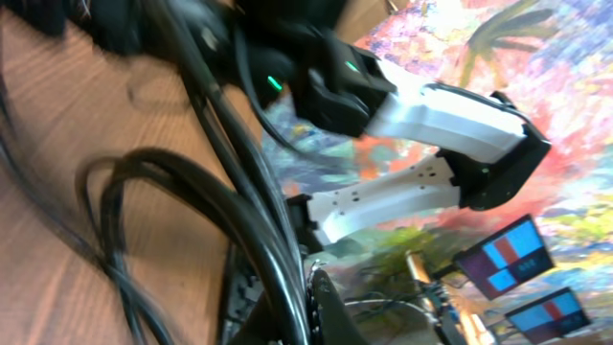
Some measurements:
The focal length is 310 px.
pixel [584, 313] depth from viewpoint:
173cm
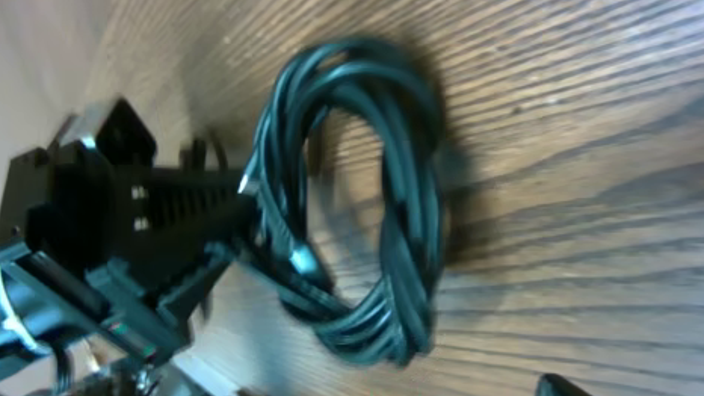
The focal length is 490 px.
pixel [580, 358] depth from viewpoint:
15cm
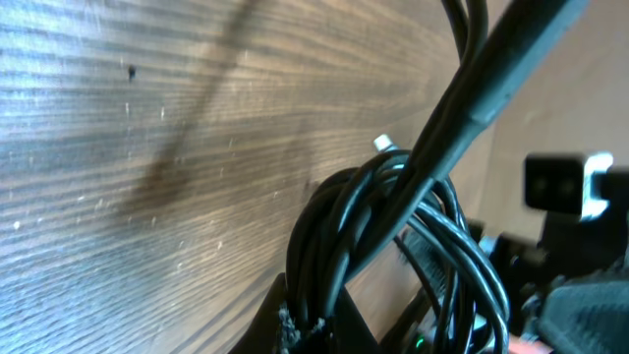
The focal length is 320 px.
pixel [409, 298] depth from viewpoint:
46cm
